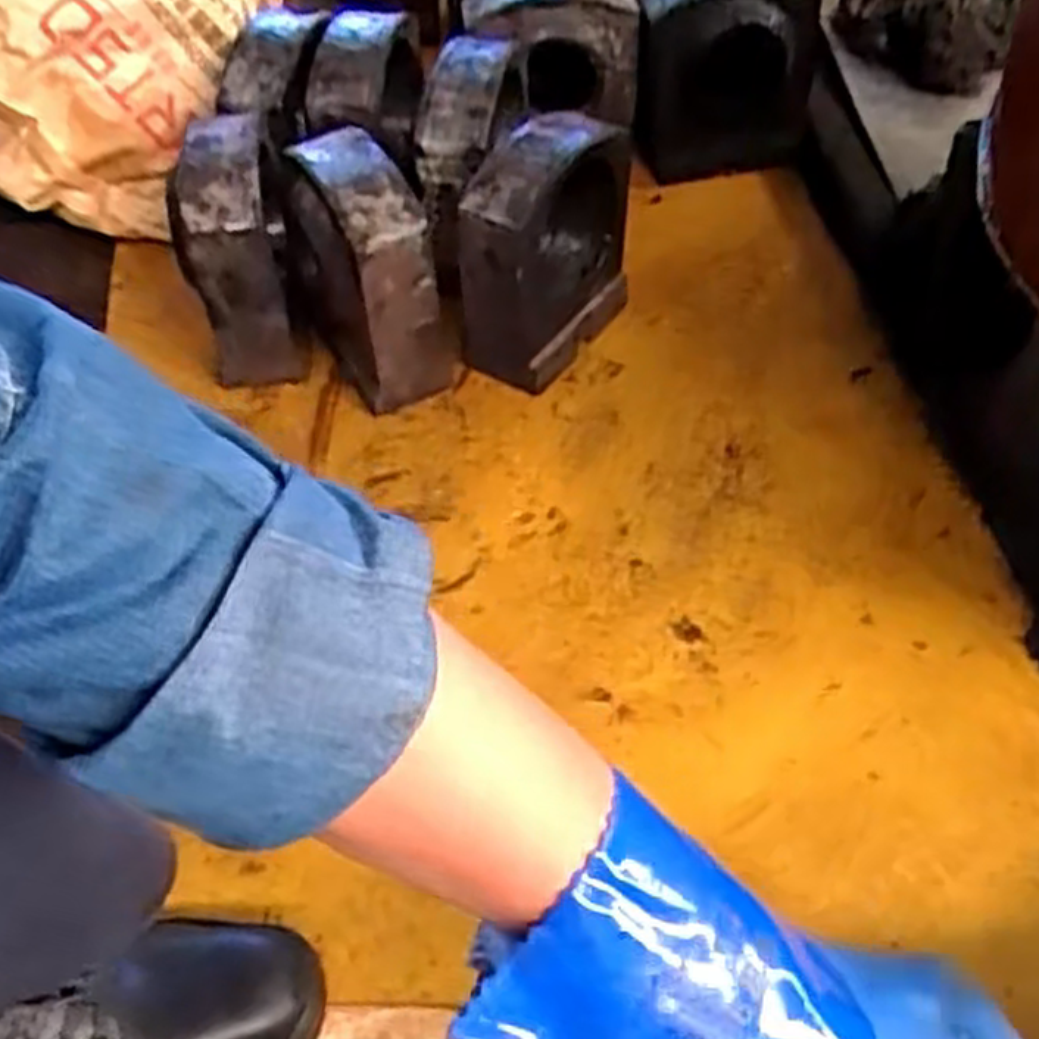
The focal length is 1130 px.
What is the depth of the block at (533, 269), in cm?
95.5
